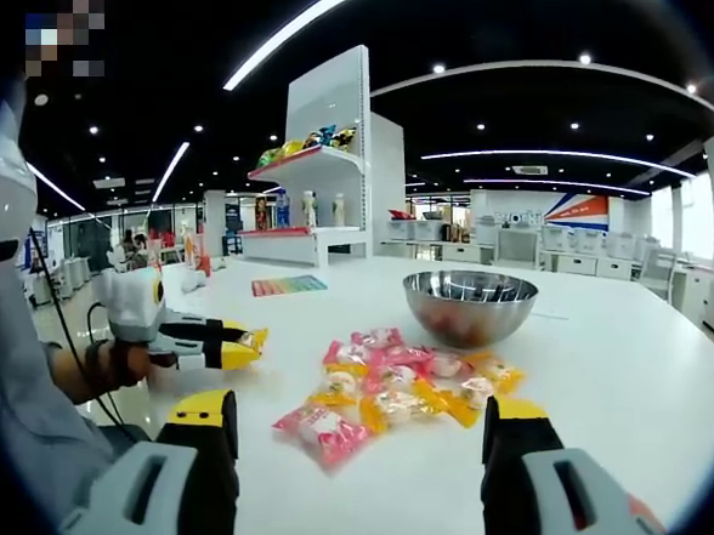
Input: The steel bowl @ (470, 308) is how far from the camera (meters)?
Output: 0.258 m
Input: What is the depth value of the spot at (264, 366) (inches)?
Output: 11.7 in
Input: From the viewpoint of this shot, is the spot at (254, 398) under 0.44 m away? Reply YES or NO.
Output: YES
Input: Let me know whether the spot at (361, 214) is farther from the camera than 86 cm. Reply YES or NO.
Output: YES
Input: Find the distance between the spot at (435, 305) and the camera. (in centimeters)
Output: 28.5 cm
